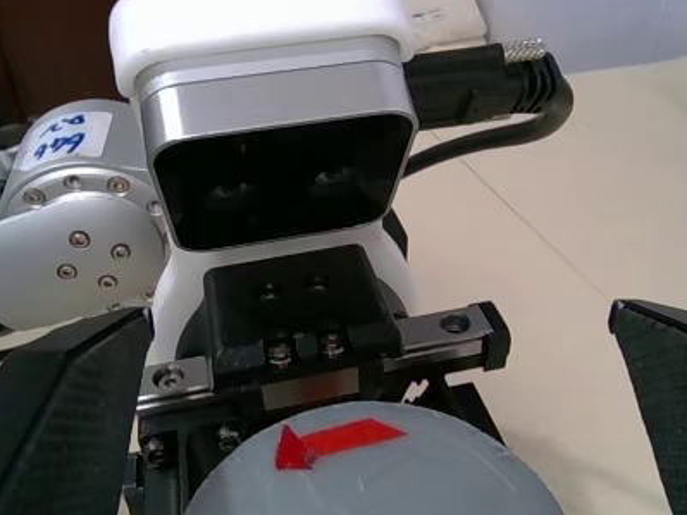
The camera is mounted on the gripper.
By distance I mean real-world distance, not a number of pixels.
Between the point at [286, 297] and the point at [207, 414], the distance is 28mm.
Of the point at [207, 414] and the point at [76, 417], the one in front from the camera's view is the point at [76, 417].
The point at [286, 297] appears at a camera distance of 139mm.
The camera sees the point at [374, 238] at a depth of 155mm.
